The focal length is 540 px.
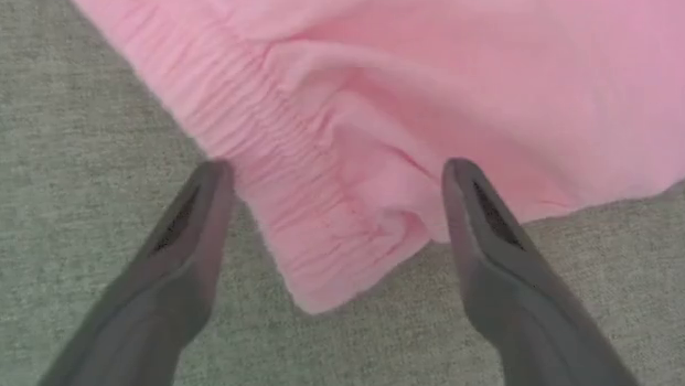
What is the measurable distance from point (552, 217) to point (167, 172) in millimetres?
108

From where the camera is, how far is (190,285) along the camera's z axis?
0.281 feet

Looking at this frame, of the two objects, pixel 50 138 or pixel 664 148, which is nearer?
pixel 50 138

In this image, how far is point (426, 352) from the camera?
0.15 meters

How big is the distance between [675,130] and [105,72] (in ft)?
0.52

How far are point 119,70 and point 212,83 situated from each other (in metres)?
0.03

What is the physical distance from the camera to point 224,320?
0.14m

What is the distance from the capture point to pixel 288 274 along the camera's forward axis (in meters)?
0.13

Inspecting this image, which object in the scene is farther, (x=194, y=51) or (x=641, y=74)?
(x=641, y=74)

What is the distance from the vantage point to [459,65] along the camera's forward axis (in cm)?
13.3

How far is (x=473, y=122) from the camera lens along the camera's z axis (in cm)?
13.6

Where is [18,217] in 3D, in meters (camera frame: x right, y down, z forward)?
(-0.074, 0.006, 0.128)

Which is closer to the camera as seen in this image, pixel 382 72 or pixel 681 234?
pixel 382 72

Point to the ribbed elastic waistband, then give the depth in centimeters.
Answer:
(185, 44), 12.1 centimeters

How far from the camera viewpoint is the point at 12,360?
0.13 meters

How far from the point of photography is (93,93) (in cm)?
13.3

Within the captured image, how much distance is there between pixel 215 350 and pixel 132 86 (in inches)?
2.63

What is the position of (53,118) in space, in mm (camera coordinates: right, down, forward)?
(-70, -18, 131)
